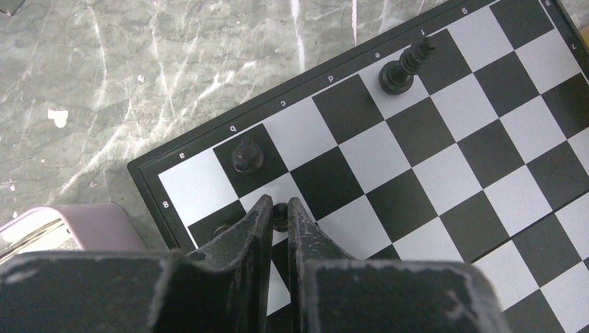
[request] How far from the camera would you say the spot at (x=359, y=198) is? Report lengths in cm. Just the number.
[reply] 17.0
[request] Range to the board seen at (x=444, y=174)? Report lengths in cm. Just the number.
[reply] 17.4
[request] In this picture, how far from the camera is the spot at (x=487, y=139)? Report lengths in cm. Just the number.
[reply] 17.7
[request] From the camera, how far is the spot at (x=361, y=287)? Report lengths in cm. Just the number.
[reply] 3.2
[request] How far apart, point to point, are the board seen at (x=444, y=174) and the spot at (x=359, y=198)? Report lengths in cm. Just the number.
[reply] 5.2
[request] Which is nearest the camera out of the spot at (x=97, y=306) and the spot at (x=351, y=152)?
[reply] spot at (x=97, y=306)
